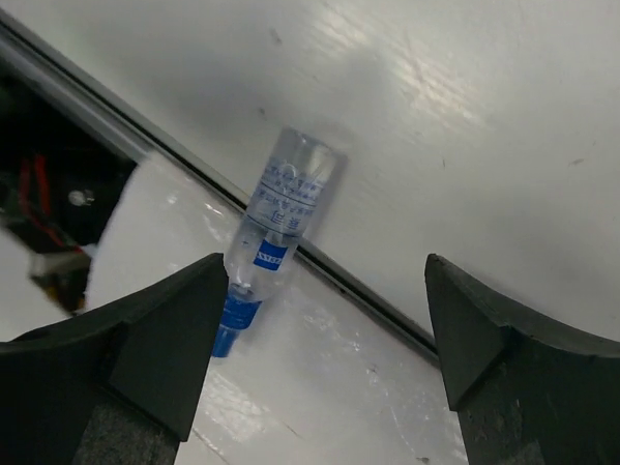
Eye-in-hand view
<question>distance left right from fingers to the blue cap?</question>
<answer>Left 56 mm</answer>
<question>how far is the blue cap in front of gripper along the direction its pointing</question>
<answer>Approx. 9 mm</answer>
